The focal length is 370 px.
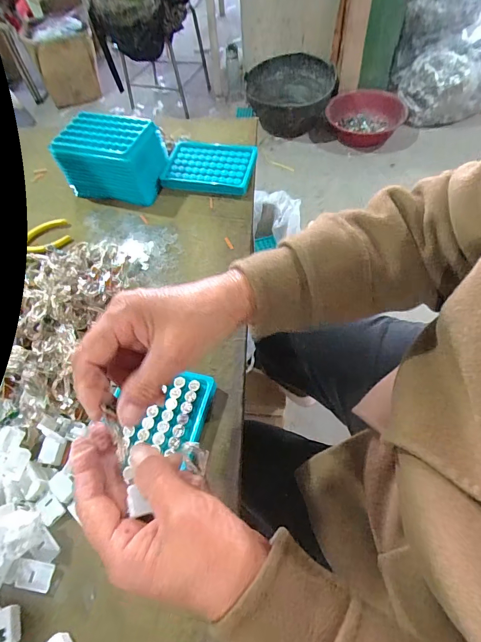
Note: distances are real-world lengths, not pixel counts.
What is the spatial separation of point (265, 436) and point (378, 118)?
1769mm

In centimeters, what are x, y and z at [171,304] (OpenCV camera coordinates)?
(-4.6, -1.1, 24.6)

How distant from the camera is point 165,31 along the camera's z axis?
5.290ft

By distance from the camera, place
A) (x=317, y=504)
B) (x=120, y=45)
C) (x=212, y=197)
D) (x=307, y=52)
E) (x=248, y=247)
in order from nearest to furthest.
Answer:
(x=317, y=504)
(x=248, y=247)
(x=212, y=197)
(x=120, y=45)
(x=307, y=52)

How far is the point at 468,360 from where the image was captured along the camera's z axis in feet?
0.72

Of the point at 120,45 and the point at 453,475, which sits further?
the point at 120,45

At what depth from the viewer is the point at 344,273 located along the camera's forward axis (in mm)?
284

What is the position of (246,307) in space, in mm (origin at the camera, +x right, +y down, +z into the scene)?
(4, -10, 264)

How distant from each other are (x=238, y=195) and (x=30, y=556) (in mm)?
473

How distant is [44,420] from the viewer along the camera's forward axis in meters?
0.35

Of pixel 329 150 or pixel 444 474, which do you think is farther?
pixel 329 150

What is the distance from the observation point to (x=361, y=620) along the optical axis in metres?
0.21

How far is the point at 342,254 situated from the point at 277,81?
74.85 inches

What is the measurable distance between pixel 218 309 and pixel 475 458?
0.601 feet

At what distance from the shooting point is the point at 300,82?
1.83m

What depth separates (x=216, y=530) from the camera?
207 millimetres

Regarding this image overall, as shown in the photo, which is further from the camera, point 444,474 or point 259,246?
point 259,246

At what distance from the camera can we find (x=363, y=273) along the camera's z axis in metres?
0.29

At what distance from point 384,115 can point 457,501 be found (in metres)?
1.95

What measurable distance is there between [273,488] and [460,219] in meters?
0.39

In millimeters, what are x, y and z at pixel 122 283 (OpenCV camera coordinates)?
(-140, -44, 438)

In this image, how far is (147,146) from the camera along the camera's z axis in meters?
0.52

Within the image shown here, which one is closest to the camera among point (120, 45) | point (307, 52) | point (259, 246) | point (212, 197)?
point (212, 197)
